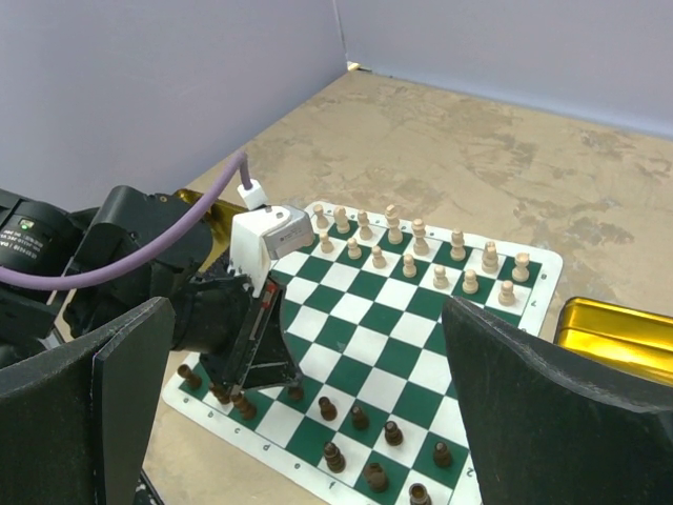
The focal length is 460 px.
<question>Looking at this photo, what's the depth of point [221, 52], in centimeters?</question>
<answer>76.2 cm.</answer>
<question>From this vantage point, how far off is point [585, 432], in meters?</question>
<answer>0.074 m.</answer>
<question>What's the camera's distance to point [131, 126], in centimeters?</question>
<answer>70.5 cm.</answer>
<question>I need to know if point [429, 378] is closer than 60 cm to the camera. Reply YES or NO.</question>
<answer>YES.</answer>
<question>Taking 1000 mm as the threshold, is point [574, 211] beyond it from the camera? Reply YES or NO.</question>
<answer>NO.</answer>
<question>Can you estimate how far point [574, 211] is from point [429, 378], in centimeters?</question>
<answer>27.5 cm.</answer>
